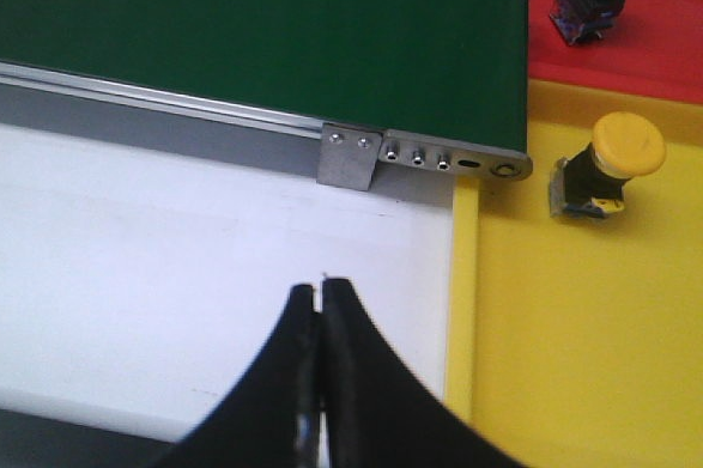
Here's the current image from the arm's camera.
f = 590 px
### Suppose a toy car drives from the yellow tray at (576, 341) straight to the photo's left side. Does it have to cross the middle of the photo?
yes

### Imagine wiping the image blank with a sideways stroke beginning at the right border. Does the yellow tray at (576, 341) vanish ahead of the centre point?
yes

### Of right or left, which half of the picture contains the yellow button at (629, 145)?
right

